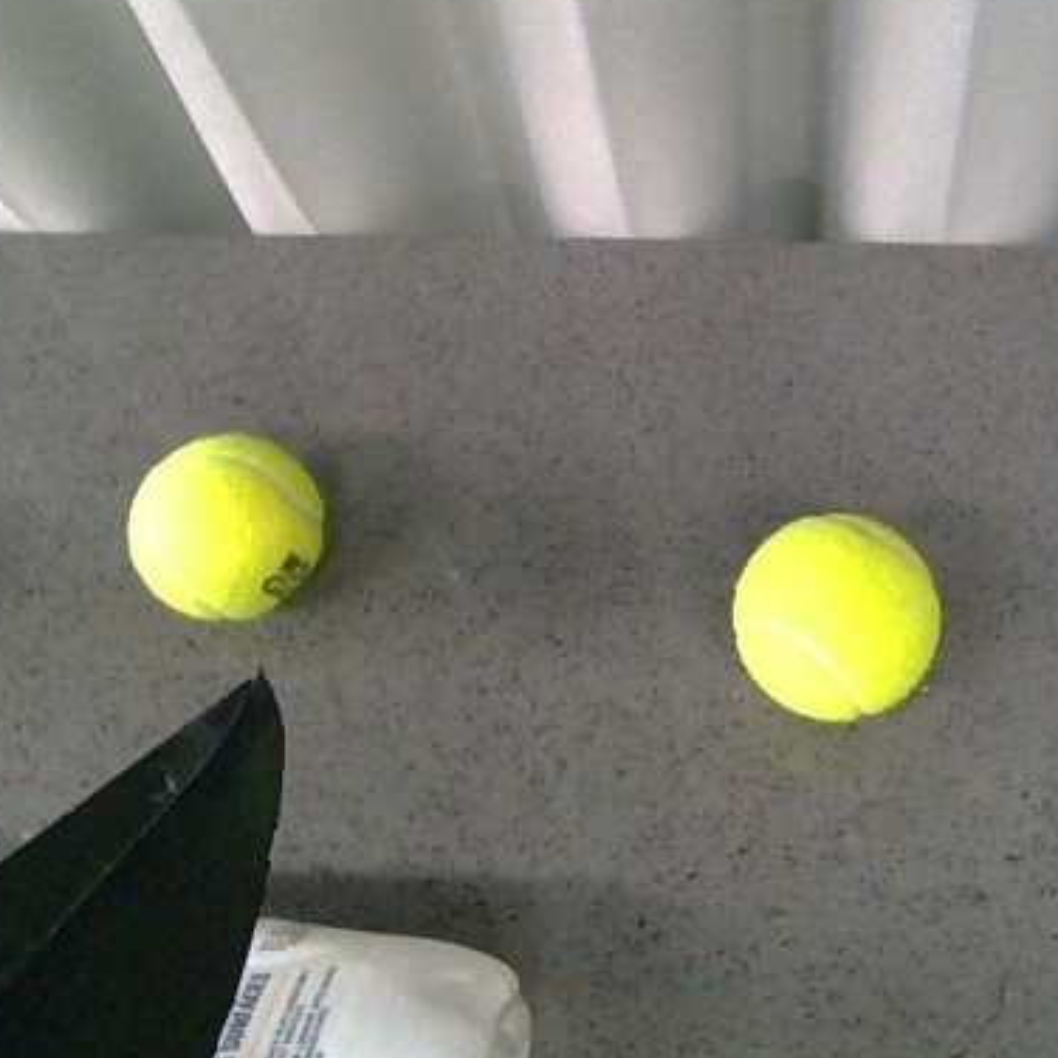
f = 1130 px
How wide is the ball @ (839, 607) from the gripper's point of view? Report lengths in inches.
2.5 in
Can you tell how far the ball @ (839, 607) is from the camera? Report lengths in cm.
34.1 cm
